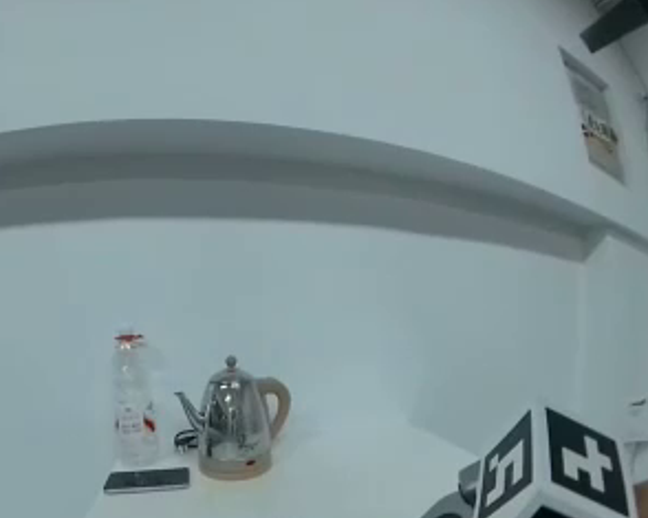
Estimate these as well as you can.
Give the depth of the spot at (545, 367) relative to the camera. 1.14 m
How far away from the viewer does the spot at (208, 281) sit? 0.77 m
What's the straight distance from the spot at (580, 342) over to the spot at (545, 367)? 0.27 m
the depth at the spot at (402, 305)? 0.94 m
